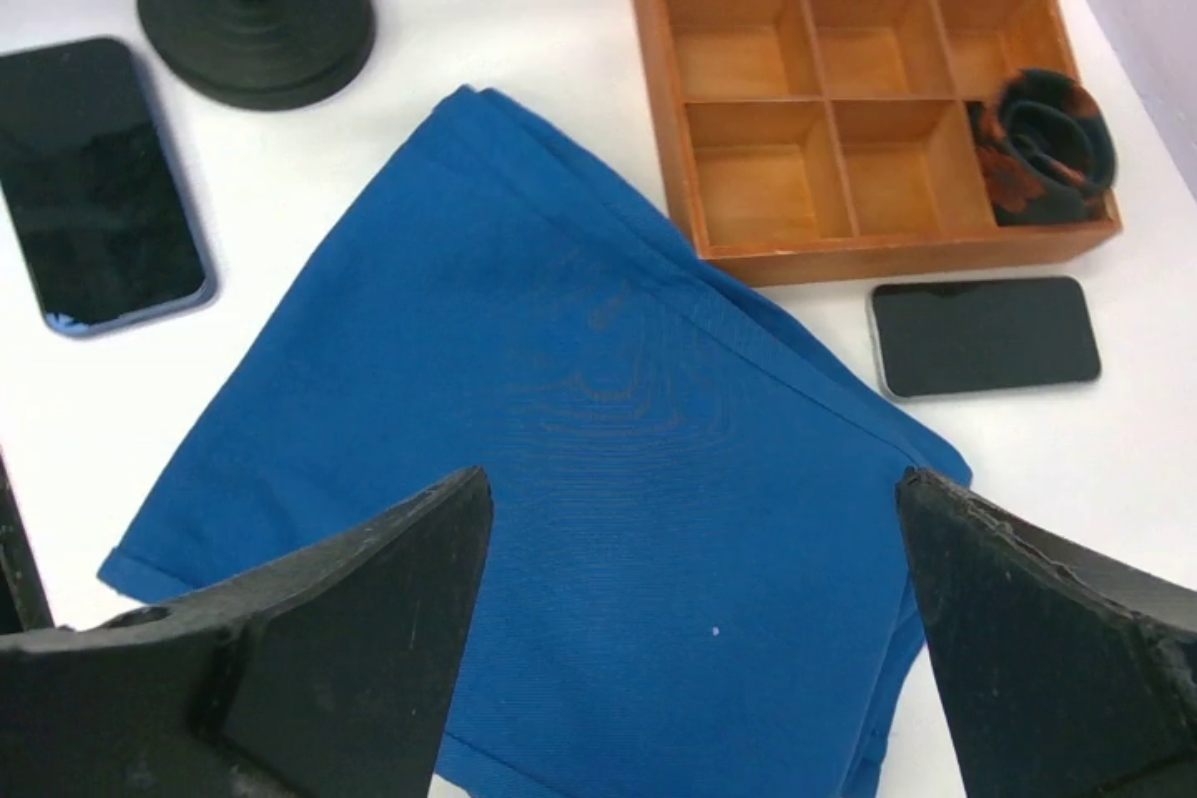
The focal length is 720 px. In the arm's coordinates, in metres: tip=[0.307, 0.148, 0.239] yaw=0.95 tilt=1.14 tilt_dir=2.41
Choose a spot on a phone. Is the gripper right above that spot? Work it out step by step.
Phone: at (115, 261)
Spot straight below the gripper: (603, 535)
Gap right in the image ≈ -0.233 m
Gap up in the image ≈ 0.127 m
Image right, in the arm's axes = (cos(yaw), sin(yaw)) = (cos(0.95), sin(0.95)) = (0.582, 0.813)
Image up, in the arm's axes = (-sin(yaw), cos(yaw)) = (-0.813, 0.582)
Move = gap right * image right + gap up * image up = -0.233 * (0.582, 0.813) + 0.127 * (-0.813, 0.582) = (-0.239, -0.116) m
Goal = tip + move = (0.307, 0.148) + (-0.239, -0.116) = (0.068, 0.032) m
Distance to move = sqrt((-0.239)^2 + (-0.116)^2) = 0.266 m
Lined up (within 0.02 m)? 0.266 >= 0.02, so no
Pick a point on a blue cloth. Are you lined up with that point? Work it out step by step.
Blue cloth: at (506, 333)
Spot straight below the gripper: (603, 535)
Gap right in the image ≈ -0.049 m
Gap up in the image ≈ 0.095 m
Image right, in the arm's axes = (cos(yaw), sin(yaw)) = (cos(0.95), sin(0.95)) = (0.582, 0.813)
Image up, in the arm's axes = (-sin(yaw), cos(yaw)) = (-0.813, 0.582)
Move = gap right * image right + gap up * image up = -0.049 * (0.582, 0.813) + 0.095 * (-0.813, 0.582) = (-0.106, 0.015) m
Goal = tip + move = (0.307, 0.148) + (-0.106, 0.015) = (0.201, 0.163) m
Distance to move = sqrt((-0.106)^2 + 0.015^2) = 0.107 m
Lined up (within 0.02 m)? 0.107 >= 0.02, so no
